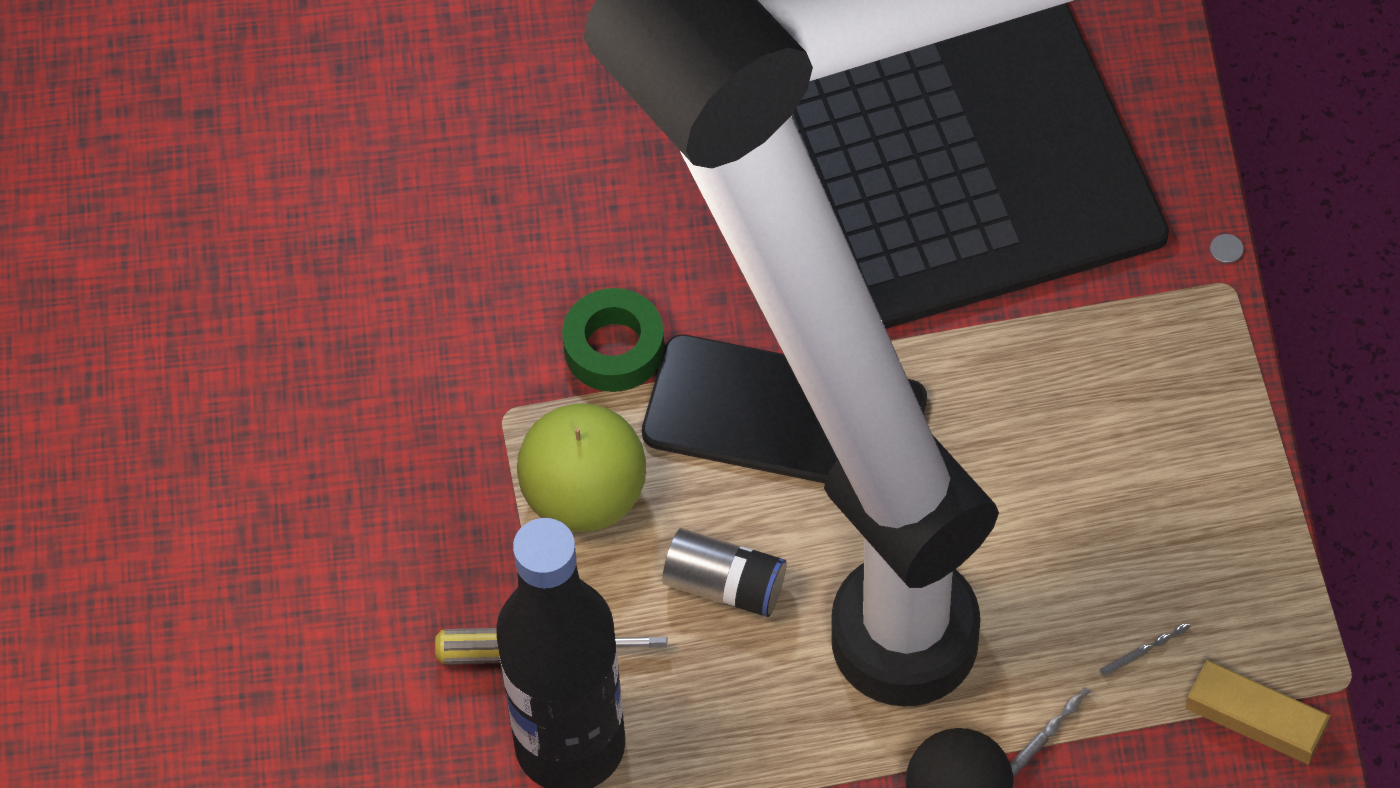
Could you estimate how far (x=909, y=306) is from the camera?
2.21 metres

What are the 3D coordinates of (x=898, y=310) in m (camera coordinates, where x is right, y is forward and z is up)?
(0.113, 2.208, 0.048)

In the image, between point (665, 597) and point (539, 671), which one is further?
point (665, 597)

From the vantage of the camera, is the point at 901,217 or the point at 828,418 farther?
the point at 901,217

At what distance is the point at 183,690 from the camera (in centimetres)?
211.5

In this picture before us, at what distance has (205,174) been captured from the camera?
7.480ft

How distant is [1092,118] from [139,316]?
565mm

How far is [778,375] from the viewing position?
7.192ft

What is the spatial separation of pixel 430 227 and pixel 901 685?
1.347 feet

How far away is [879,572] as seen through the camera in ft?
6.58

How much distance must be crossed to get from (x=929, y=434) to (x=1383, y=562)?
1.27m

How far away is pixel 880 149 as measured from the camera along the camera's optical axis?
2.26m

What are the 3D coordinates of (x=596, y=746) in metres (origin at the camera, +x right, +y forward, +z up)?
(-0.054, 2.038, -0.185)

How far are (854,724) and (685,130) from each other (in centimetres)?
68.8

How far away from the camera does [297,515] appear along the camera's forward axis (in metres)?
2.17

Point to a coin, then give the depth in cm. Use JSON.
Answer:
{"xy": [1226, 248], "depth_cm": 223.4}

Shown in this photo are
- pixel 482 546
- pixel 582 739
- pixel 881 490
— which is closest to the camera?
pixel 881 490

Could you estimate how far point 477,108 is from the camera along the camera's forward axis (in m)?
2.30
